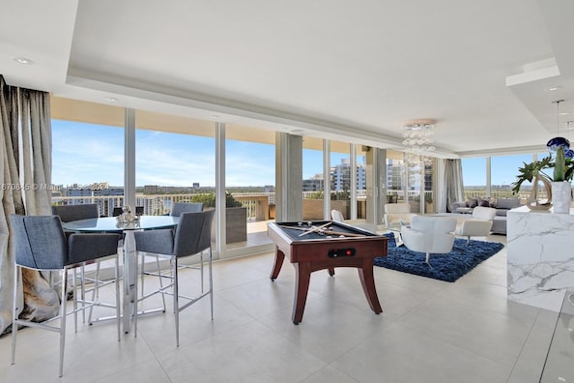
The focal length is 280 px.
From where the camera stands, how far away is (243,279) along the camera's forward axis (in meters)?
3.91

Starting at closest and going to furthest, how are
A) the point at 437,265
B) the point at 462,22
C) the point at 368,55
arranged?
the point at 462,22 < the point at 368,55 < the point at 437,265

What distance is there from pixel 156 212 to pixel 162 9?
316 cm

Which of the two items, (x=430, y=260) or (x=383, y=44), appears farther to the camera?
(x=430, y=260)

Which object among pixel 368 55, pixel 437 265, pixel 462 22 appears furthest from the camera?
pixel 437 265

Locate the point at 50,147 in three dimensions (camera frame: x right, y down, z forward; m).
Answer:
(-2.59, -0.48, 3.19)

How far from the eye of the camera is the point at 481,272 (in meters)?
4.14

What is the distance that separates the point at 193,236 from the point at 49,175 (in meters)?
1.89

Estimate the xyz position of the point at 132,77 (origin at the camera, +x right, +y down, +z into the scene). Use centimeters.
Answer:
(-176, -130, 329)

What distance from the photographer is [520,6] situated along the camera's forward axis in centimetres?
190

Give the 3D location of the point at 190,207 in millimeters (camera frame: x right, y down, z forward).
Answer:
(-1137, 190, 3406)

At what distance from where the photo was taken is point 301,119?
5.09m

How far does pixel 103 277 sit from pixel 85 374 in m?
2.16

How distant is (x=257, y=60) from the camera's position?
111 inches

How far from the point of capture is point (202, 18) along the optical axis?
2.11 meters

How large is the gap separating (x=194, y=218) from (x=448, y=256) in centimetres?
431

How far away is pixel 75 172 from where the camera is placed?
377cm

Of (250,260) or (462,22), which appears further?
(250,260)

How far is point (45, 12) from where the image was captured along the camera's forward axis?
1.70 m

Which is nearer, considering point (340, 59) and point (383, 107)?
point (340, 59)

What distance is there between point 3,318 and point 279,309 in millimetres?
2429

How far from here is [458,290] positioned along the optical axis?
3417mm

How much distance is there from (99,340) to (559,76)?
4.90 m
